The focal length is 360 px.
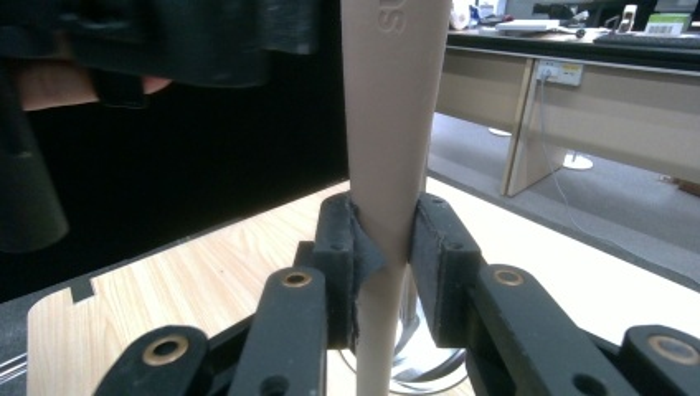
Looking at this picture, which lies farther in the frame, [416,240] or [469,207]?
[469,207]

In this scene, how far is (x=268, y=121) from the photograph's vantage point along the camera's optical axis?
737mm

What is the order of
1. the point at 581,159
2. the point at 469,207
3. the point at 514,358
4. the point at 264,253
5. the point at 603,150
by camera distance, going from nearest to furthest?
the point at 514,358 < the point at 264,253 < the point at 469,207 < the point at 603,150 < the point at 581,159

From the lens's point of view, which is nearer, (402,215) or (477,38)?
(402,215)

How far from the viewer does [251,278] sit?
436 millimetres

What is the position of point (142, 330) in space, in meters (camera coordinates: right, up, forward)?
(-0.216, -0.140, 0.373)

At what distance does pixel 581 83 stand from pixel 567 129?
195 mm

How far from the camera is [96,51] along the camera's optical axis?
4.23 inches

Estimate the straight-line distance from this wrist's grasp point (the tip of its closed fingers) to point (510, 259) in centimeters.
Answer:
39.9

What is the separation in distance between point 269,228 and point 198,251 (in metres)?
0.100

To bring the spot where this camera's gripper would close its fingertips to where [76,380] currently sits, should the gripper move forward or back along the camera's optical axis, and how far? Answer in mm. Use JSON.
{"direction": "forward", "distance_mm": 215}

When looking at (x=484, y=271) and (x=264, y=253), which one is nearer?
(x=484, y=271)

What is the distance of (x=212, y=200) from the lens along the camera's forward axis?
0.712m

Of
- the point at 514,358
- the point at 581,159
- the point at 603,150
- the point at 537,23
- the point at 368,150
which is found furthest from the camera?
the point at 581,159

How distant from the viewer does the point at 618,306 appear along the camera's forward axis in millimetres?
383

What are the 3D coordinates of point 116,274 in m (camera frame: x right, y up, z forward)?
(-0.293, -0.097, 0.448)

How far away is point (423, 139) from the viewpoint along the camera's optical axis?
7.5 cm

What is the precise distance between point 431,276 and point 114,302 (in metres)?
0.448

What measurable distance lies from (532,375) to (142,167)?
0.710m

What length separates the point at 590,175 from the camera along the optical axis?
2.001 metres

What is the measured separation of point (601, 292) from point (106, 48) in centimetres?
48.6

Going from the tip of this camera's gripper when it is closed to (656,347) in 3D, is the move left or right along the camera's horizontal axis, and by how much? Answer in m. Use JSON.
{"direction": "right", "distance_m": 0.035}

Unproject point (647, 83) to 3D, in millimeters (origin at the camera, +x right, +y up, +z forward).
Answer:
(1055, 404, 1259)

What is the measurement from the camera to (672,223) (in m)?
1.606

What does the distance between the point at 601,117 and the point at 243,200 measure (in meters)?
1.419

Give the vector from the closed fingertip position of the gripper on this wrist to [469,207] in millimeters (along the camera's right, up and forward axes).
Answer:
(179, -8, 448)

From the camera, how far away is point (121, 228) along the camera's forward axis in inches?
24.96
